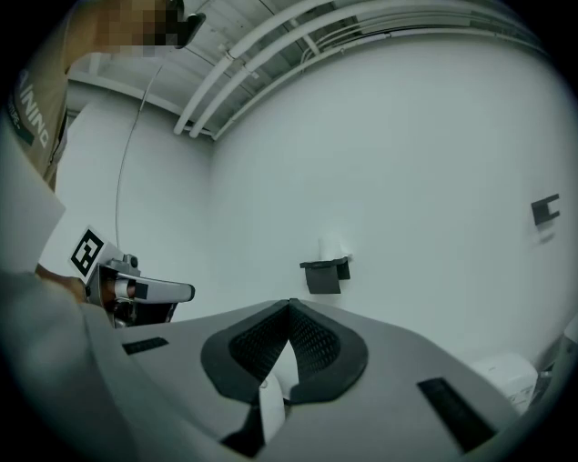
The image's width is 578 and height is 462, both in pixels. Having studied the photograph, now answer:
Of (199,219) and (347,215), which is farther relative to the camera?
(199,219)

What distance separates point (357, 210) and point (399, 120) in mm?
478

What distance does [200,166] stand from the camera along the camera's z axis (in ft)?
4.076

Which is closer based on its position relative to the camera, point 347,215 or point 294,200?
point 347,215

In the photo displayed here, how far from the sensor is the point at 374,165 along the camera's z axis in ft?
1.587

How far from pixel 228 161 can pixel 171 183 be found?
1.832ft

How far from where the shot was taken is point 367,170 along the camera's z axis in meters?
0.500

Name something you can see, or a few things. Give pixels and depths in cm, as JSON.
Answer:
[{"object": "roll", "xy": [334, 246], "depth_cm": 49.9}]

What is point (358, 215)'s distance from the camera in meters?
0.515

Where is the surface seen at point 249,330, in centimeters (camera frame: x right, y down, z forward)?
(-2.1, 5.5, 6.4)

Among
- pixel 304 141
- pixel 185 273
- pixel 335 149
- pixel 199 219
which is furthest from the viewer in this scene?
pixel 199 219

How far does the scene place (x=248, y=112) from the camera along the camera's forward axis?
3.494 feet

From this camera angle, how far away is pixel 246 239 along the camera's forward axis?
0.876 meters

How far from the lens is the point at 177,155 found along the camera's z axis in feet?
3.392

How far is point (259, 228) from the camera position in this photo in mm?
814

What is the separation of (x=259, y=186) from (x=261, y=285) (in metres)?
0.606

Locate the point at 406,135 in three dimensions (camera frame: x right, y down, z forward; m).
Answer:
(0.495, -0.402, 0.401)

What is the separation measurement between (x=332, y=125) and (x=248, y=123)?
2.775ft
